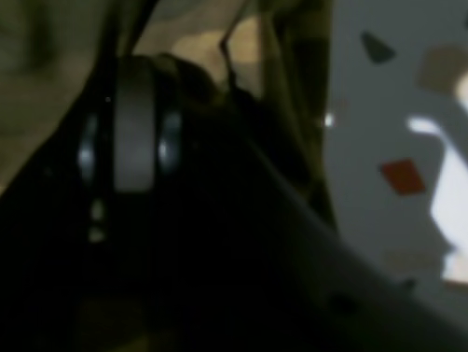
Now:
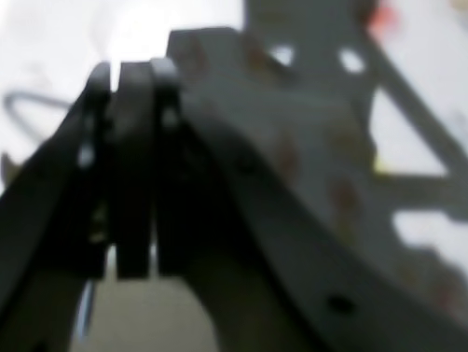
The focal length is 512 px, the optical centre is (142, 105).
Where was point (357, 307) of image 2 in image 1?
on the gripper
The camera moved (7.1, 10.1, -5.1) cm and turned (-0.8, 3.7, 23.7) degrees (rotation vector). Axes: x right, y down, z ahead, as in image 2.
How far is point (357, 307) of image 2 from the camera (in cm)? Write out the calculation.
Same point in image 1: it moves with the camera, so can't triangulate
Depth: about 5.5 cm
